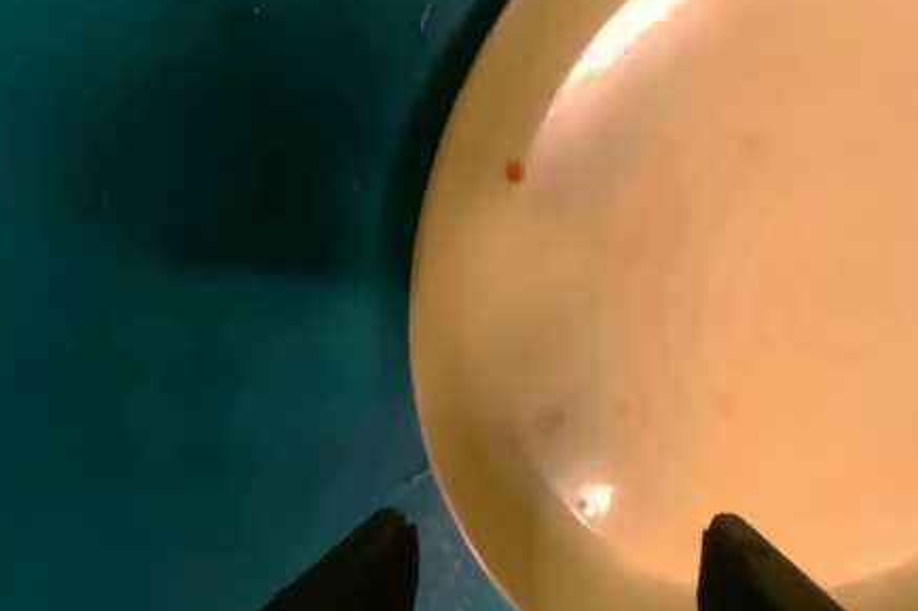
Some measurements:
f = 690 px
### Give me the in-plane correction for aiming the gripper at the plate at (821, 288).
Right 5.5 centimetres and up 1.2 centimetres

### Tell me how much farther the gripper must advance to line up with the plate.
5.8 centimetres

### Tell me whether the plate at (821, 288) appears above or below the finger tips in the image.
Above

